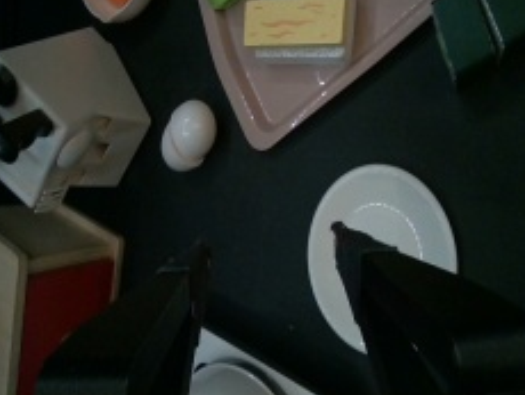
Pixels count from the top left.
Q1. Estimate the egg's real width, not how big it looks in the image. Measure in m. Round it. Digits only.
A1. 0.04

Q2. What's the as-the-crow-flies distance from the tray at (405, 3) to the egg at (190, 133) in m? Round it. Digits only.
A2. 0.18

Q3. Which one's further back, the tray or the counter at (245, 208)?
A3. counter

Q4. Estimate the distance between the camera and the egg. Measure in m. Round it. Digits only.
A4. 0.30

